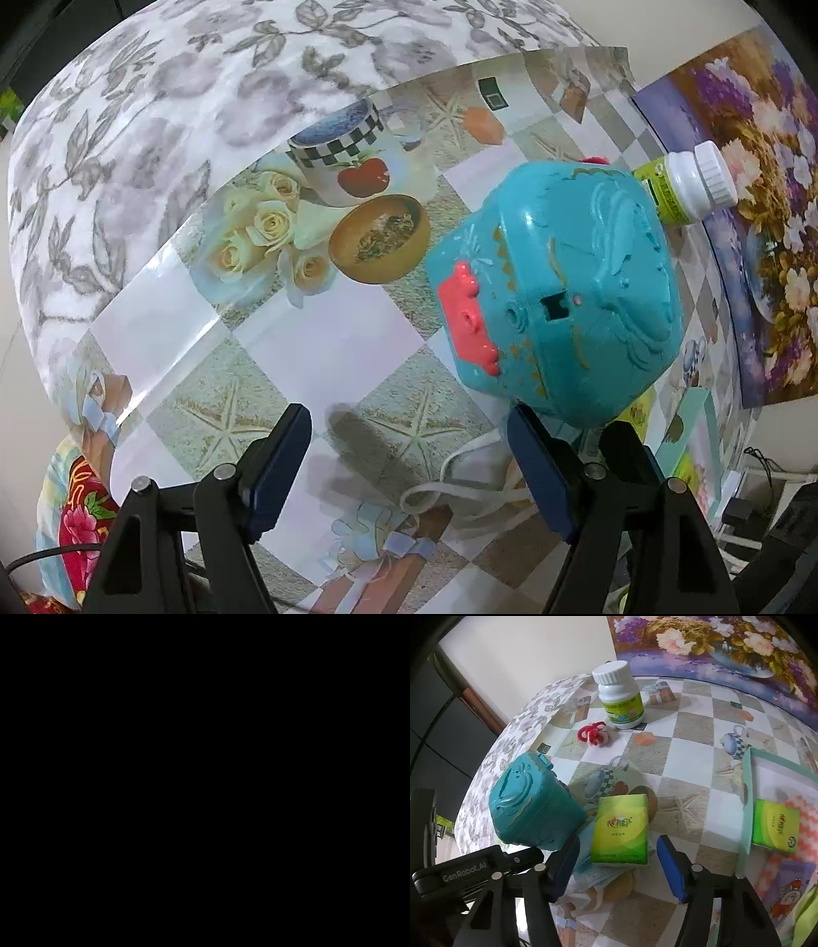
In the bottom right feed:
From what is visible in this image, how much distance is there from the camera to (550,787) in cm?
11.8

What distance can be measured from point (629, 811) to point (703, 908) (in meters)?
0.099

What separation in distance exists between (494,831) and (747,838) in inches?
15.04

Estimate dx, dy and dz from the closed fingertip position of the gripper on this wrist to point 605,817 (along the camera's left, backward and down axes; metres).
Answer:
(0.011, -0.009, -0.017)

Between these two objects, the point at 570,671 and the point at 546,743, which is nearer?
the point at 546,743

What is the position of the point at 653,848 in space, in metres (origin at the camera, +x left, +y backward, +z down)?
(-0.038, -0.153, 0.054)

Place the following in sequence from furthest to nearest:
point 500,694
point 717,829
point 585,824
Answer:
point 500,694, point 585,824, point 717,829

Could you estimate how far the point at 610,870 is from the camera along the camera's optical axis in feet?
0.426

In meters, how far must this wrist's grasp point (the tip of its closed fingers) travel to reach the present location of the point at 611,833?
0.008

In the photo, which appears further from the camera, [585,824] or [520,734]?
[520,734]

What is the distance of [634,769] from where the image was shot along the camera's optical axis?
0.657 feet

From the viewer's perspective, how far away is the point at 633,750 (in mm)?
214

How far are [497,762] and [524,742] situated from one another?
11.2 centimetres

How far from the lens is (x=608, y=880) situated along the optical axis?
128mm

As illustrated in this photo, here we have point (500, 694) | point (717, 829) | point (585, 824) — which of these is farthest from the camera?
point (500, 694)

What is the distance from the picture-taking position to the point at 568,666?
1.390ft

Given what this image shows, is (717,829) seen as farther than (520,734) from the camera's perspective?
No

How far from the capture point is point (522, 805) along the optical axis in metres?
0.111

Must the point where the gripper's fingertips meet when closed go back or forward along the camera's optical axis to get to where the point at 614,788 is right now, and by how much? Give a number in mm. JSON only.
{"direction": "forward", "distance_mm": 67}

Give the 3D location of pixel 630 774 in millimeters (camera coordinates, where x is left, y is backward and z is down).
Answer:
(-18, -199, -27)

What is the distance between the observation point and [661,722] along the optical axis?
0.223 metres

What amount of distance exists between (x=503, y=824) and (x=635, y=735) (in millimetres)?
210

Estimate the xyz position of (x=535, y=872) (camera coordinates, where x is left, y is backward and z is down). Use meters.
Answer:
(0.042, -0.067, 0.040)

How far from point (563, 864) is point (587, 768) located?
0.165 meters

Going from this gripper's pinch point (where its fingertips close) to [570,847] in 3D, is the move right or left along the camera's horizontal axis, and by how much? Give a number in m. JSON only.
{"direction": "left", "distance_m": 0.031}

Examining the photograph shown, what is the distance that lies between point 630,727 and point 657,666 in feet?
0.723

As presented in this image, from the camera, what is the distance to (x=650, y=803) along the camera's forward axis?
6.91 inches
